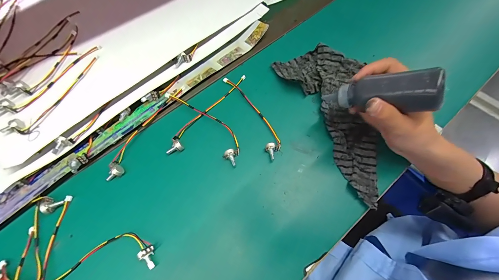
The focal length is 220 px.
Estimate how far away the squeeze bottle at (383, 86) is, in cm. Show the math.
Endpoints: (321, 98), (445, 88)
Physical size ≈ 14.6 cm
Apparent size = √((445 - 321)² + (98 - 88)²) = 124 px
Distance from the camera = focal length × physical size / apparent size = 220 × 14.6 / 124 = 25.9 cm
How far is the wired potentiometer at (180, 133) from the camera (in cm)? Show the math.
Endpoints: (238, 80), (238, 155)
Physical size ≈ 11.8 cm
Apparent size = 155 - 80 = 75 px
Distance from the camera = focal length × physical size / apparent size = 220 × 11.8 / 75 = 34.6 cm
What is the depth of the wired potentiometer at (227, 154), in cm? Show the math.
Endpoints: (166, 92), (235, 164)
Physical size ≈ 15.2 cm
Apparent size = √((235 - 166)² + (164 - 92)²) = 100 px
Distance from the camera = focal length × physical size / apparent size = 220 × 15.2 / 100 = 33.4 cm
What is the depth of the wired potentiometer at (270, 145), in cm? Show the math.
Endpoints: (223, 77), (273, 159)
Physical size ≈ 15.1 cm
Apparent size = √((273 - 223)² + (159 - 77)²) = 96 px
Distance from the camera = focal length × physical size / apparent size = 220 × 15.1 / 96 = 34.6 cm
